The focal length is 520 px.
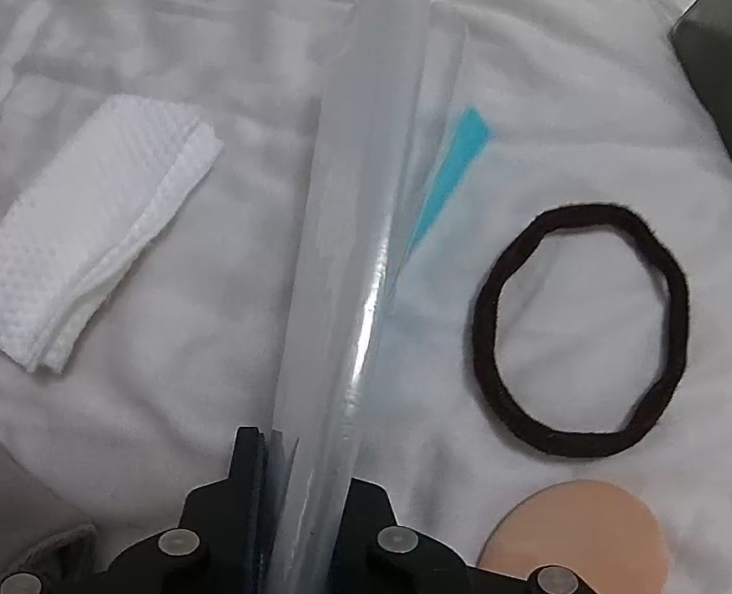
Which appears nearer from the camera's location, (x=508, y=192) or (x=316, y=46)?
(x=508, y=192)

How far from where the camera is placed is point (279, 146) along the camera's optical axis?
0.162m

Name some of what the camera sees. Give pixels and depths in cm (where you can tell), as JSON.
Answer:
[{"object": "dark fuzzy hair band", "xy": [582, 328]}, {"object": "folded white cloth", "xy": [91, 231], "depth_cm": 14.1}, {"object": "clear plastic zip bag", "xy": [360, 206]}]

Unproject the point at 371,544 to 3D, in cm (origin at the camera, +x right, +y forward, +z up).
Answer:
(0.2, 7.9, -4.0)

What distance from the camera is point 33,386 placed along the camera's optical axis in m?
0.130

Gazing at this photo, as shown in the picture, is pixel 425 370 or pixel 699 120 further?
pixel 699 120

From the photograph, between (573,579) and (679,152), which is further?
(679,152)

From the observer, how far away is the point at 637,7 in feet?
0.623

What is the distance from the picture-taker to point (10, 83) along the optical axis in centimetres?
19.3

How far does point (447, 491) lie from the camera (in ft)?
0.387

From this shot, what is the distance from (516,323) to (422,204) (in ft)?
0.140

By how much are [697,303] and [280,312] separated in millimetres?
121

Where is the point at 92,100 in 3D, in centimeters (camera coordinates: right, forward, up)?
(-10.7, 18.1, 8.1)

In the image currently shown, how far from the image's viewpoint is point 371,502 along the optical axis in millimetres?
93

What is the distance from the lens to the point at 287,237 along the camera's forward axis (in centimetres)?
14.7

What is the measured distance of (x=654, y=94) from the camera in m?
0.166

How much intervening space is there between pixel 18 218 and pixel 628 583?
0.202m

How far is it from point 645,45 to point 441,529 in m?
0.197
